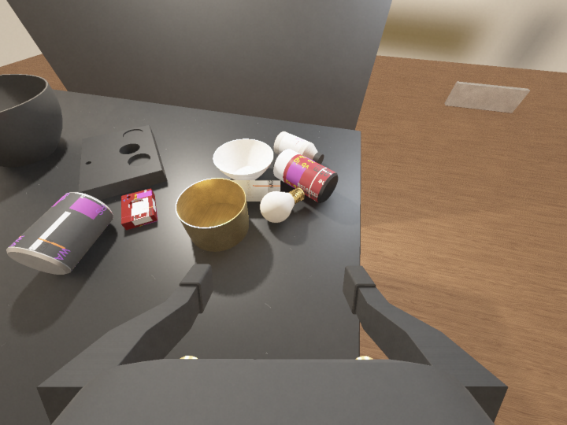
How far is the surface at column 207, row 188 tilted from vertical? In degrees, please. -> 0
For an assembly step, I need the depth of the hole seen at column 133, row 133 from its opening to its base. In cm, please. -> 0.3
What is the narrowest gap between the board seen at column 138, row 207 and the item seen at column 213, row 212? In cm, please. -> 6.3
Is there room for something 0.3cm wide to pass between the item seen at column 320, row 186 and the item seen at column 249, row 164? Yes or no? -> Yes
